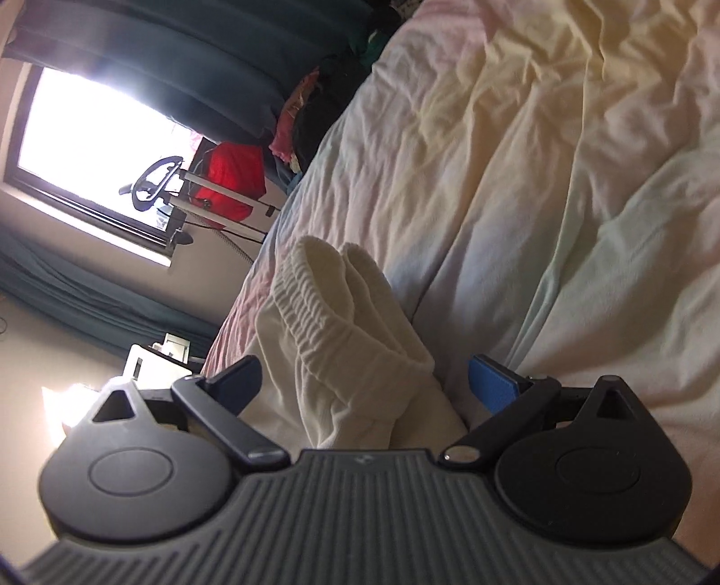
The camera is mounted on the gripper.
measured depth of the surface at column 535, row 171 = 8 inches
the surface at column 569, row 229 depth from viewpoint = 7 inches
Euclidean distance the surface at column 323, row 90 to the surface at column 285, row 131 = 14 inches
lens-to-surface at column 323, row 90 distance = 37 inches
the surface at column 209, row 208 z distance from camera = 43 inches
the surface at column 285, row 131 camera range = 49 inches
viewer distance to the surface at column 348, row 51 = 40 inches
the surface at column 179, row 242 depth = 64 inches
